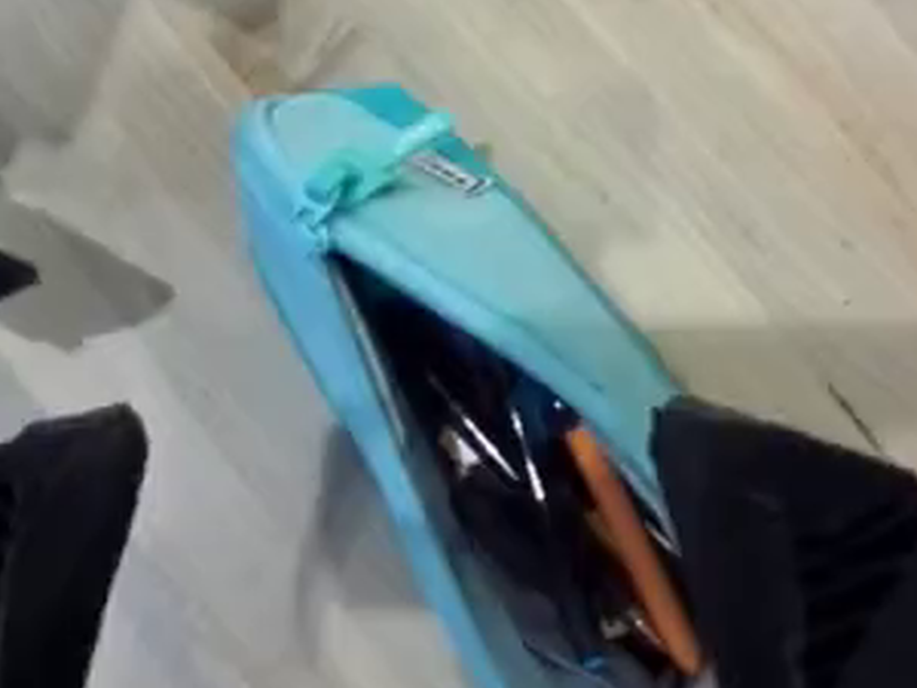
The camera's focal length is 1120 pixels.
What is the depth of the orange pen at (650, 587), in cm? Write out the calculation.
Actual size ≈ 8.2 cm
Edges: (569, 432), (695, 673)
Apparent size = √((695 − 569)² + (673 − 432)²) = 272 px
Depth = focal length × actual size ÷ apparent size = 1120 × 8.2 ÷ 272 = 33.8 cm
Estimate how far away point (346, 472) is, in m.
0.403
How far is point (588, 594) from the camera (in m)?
0.342
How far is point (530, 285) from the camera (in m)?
0.318
